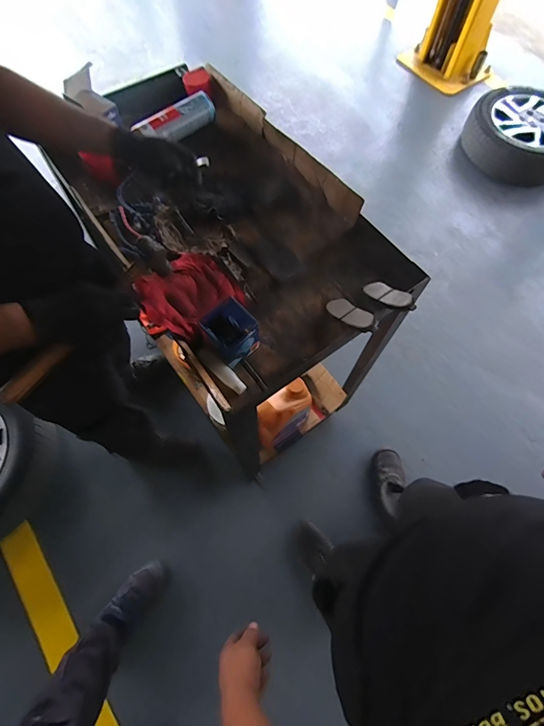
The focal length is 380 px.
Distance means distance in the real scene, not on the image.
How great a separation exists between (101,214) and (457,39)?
2400mm

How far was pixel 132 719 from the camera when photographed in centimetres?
101.3

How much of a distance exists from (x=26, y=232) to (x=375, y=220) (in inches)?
59.42

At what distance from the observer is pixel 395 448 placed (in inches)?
53.76

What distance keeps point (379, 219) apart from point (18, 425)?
5.340 ft

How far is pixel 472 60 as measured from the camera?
2.15 metres

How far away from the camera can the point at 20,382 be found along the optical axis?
1.872ft

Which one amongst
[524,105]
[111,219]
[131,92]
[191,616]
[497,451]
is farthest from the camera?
[524,105]

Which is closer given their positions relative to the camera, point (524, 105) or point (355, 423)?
point (355, 423)

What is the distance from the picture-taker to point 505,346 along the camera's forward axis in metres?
1.52

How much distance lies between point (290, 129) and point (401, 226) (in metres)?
0.86

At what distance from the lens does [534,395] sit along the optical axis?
4.677ft

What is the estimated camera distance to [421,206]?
71.05 inches

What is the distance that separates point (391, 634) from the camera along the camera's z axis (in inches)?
14.28

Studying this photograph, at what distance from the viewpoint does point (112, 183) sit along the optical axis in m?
0.83

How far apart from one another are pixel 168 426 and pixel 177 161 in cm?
87.7

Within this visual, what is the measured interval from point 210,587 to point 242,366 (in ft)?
2.96

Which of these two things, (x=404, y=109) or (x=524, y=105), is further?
(x=404, y=109)

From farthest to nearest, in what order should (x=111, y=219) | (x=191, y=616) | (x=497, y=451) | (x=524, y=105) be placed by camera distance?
(x=524, y=105)
(x=497, y=451)
(x=191, y=616)
(x=111, y=219)

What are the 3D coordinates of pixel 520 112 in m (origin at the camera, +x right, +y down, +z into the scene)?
(1.220, -1.230, 1.847)

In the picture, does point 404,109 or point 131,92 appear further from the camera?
point 404,109

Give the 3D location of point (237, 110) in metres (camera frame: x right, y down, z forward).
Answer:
(-0.082, -0.603, 0.897)

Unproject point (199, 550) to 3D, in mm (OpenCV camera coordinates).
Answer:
(-241, 619, 1241)
